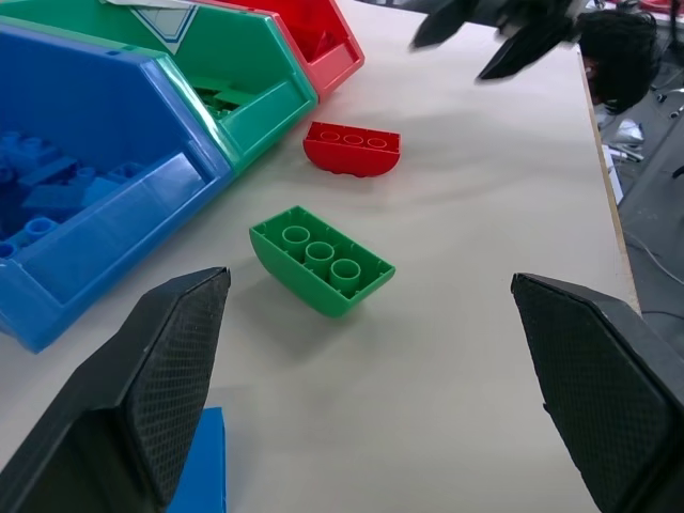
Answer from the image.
| point [340, 406] camera depth (millimetres) | 161 |
| camera-to-point [281, 254] distance (millimetres) | 184 |
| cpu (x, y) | No cpu visible |
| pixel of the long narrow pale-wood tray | Not in view |
| green block position in the image | [322, 259] |
